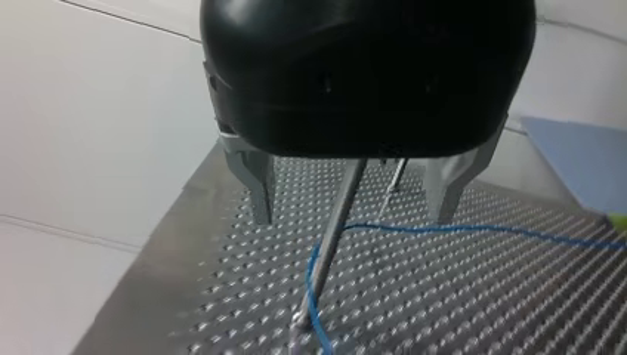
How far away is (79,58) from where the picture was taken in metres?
1.158

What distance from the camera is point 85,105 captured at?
3.970 ft

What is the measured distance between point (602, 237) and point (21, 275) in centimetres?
132.9

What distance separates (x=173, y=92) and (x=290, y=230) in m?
0.875

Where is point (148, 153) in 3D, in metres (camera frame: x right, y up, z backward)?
(-0.478, 0.108, -1.266)

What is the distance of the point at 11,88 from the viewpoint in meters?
1.194

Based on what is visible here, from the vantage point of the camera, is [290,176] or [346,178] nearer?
[346,178]

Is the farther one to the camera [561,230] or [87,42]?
[87,42]

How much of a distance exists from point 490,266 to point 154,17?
3.331 ft

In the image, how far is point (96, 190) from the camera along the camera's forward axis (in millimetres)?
1318

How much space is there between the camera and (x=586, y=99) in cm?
138.3

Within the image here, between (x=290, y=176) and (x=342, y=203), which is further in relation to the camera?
(x=290, y=176)

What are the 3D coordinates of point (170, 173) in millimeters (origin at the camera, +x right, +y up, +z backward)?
(-424, 51, -1292)

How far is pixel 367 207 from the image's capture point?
21.64 inches

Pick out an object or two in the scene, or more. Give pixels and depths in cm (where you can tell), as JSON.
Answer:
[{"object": "thin upright post", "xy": [336, 222], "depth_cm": 29.0}, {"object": "blue cable", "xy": [444, 228]}]

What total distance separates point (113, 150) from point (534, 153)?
116.6 cm

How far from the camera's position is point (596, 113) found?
1.403 meters

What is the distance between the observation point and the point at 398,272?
0.431m
